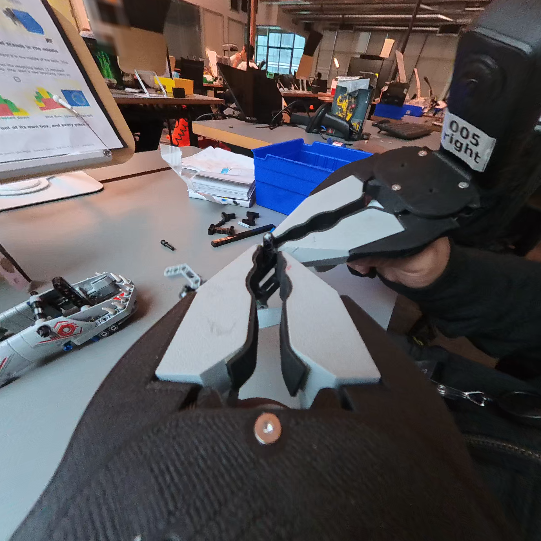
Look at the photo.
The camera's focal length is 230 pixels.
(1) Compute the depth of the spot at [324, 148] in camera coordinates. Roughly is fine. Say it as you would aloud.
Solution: Fifty-three centimetres
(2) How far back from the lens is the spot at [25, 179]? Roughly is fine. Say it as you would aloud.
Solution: Thirty-two centimetres
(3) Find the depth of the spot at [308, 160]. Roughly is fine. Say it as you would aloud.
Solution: Fifty-six centimetres
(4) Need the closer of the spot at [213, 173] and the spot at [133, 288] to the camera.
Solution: The spot at [133, 288]
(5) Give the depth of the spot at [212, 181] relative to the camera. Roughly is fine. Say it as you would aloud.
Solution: Forty-six centimetres
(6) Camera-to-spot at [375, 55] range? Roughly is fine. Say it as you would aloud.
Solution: Four hundred ninety-nine centimetres
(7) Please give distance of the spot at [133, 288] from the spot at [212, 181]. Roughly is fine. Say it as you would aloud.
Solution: Thirty-one centimetres
